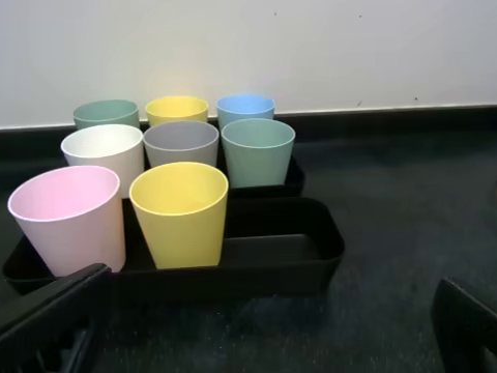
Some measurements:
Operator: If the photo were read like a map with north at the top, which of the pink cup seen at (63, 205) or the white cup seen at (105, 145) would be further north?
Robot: the white cup
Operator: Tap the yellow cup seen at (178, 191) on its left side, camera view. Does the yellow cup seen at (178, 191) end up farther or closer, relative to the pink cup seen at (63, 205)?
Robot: farther
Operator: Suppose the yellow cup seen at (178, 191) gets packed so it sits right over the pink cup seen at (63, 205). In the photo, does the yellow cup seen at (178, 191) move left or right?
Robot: left
